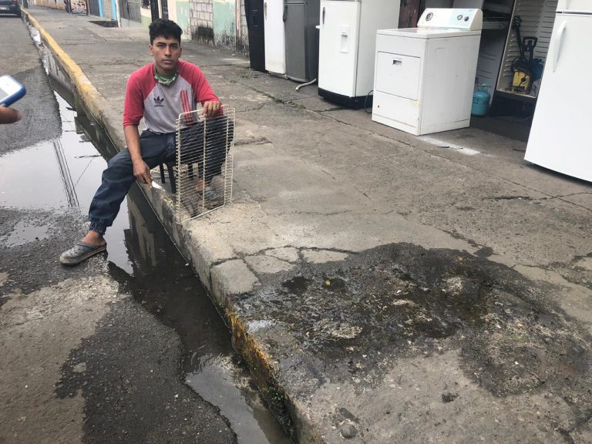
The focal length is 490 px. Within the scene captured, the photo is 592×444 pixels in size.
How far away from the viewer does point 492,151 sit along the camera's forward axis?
5023 mm

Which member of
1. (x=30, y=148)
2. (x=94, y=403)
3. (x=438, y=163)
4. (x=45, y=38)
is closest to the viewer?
(x=94, y=403)

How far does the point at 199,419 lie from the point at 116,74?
7907 mm

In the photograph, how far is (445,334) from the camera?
2293 millimetres

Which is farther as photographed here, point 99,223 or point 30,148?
point 30,148

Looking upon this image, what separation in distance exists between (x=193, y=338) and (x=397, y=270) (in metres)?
1.20

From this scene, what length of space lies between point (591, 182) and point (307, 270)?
2798 mm

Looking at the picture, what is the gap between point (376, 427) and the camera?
70.7 inches

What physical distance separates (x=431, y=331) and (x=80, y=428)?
159 centimetres

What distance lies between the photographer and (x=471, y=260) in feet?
9.64

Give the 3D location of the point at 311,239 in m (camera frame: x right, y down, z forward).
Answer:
(0.10, 0.11, 3.12)

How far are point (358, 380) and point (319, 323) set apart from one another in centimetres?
42

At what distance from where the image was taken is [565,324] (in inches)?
92.6

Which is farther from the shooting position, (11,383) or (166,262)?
(166,262)

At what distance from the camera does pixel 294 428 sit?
6.43 ft

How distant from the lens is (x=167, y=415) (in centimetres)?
214

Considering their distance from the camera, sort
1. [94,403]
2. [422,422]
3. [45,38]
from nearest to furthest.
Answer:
[422,422]
[94,403]
[45,38]

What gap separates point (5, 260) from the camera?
3.33 m

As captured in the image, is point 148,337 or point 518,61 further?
point 518,61

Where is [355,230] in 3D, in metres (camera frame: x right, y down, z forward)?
(0.40, 0.05, 3.27)

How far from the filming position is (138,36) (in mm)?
15359

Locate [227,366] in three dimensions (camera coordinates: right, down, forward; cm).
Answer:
(-34, 72, 246)

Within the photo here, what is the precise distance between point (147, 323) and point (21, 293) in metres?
0.87
